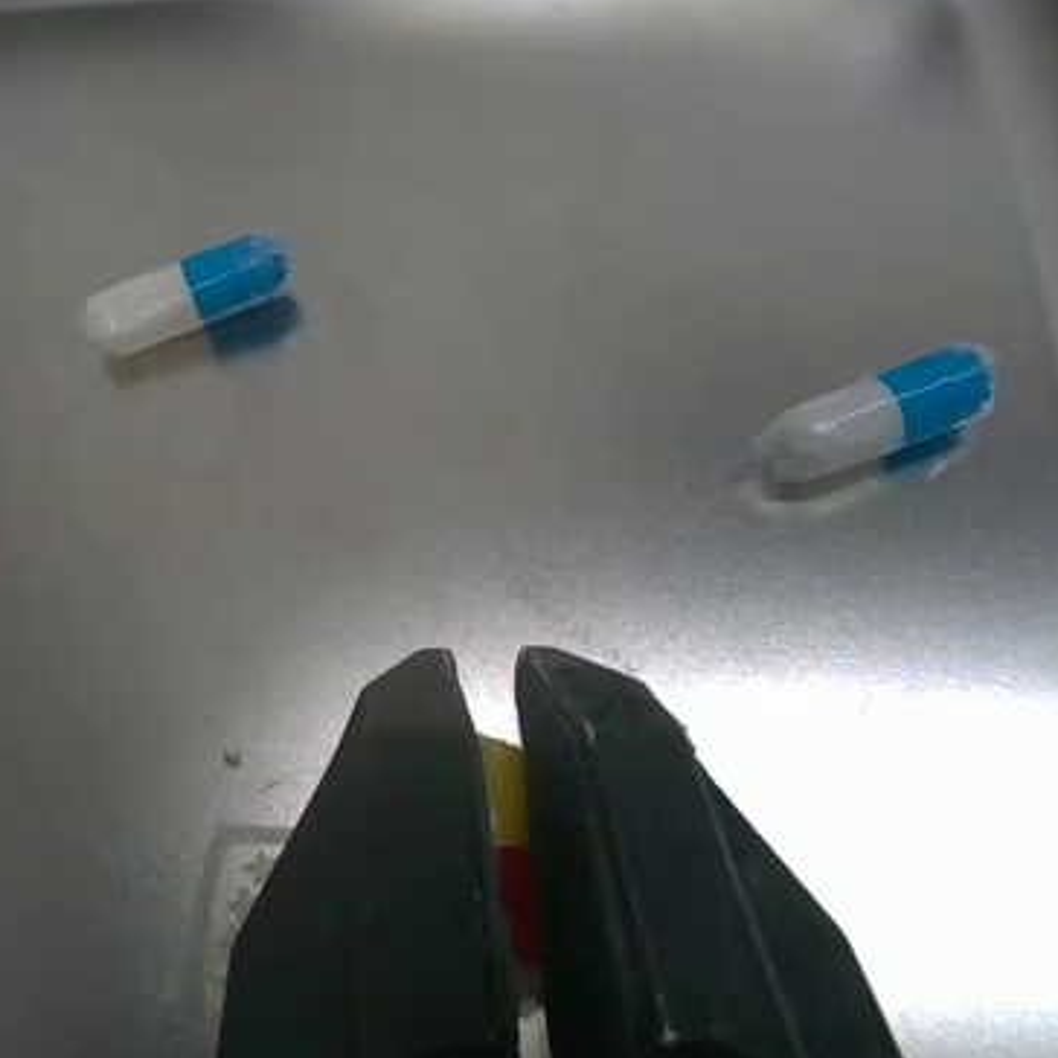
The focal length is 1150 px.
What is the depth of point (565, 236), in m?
0.132
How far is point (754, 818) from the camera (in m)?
0.100
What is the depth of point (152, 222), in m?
0.142
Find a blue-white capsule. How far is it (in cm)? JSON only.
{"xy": [231, 277], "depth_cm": 12.5}
